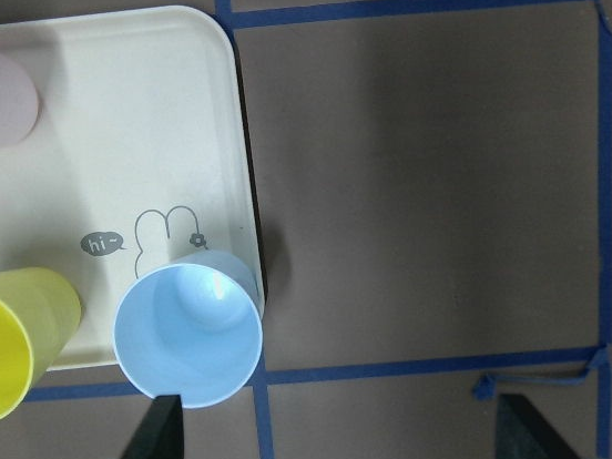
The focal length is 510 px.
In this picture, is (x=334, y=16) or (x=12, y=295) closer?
(x=12, y=295)

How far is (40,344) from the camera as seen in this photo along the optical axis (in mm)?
273

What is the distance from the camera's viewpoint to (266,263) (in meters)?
0.342

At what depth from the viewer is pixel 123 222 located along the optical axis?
0.334 metres

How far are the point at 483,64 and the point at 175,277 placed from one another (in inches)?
9.40

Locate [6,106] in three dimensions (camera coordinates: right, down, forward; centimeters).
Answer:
(-16.2, -6.6, 27.5)

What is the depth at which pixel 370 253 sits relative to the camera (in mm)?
341

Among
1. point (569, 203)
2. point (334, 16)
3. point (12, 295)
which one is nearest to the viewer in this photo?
point (12, 295)

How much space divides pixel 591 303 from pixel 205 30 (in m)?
0.310

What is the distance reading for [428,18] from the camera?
314mm

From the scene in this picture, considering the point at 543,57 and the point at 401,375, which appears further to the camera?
the point at 401,375

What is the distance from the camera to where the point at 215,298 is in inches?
13.43

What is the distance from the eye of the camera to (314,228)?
0.338m

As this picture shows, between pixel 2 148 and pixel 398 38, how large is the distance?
0.250m

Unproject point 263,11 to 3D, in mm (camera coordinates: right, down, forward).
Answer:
(-26, -134, 313)

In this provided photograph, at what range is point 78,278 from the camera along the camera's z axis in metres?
0.341

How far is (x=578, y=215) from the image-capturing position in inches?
13.29

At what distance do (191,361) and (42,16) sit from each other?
0.230 m

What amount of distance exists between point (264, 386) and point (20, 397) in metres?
0.151

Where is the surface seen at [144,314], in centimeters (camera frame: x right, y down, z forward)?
(-9.2, 4.8, 29.4)

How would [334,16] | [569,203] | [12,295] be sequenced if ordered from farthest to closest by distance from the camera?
[569,203] > [334,16] > [12,295]

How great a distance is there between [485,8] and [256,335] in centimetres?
24.0

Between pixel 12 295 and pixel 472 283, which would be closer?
pixel 12 295
